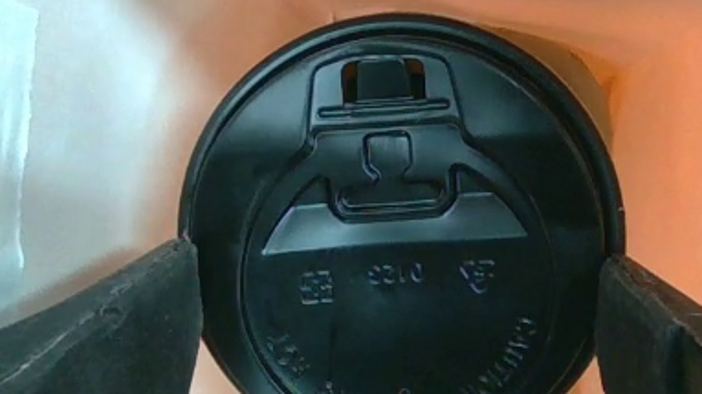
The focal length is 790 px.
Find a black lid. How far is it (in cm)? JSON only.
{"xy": [405, 218], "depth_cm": 14.3}
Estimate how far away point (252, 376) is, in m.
0.146
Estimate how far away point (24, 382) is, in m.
0.085
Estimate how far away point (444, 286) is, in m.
0.144
